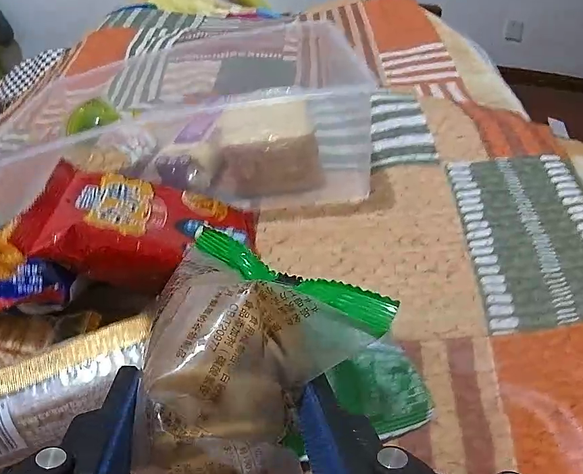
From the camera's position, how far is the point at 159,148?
212 mm

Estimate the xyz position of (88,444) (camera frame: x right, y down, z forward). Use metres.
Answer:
(-0.041, 0.042, 0.070)

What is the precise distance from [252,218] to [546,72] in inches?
78.29

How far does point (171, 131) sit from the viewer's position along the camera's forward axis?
0.205m

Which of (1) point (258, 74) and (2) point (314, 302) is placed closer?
(2) point (314, 302)

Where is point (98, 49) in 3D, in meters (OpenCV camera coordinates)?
(-0.340, -0.363, 0.665)

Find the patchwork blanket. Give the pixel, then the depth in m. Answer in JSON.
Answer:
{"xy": [567, 370], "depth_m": 0.145}

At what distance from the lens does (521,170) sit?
237 millimetres

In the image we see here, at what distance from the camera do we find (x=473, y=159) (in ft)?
0.830

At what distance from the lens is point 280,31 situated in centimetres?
31.1

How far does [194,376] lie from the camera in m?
0.093

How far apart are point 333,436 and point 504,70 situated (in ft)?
6.441

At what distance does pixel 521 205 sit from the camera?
0.218m

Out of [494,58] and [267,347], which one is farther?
[494,58]

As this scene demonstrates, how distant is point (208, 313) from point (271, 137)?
134mm

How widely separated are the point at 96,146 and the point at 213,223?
0.258ft

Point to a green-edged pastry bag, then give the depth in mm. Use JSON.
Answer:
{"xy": [229, 363], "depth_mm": 96}

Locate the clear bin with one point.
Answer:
(229, 127)

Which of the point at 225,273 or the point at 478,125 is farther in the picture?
the point at 478,125

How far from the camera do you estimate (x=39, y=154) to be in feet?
0.670
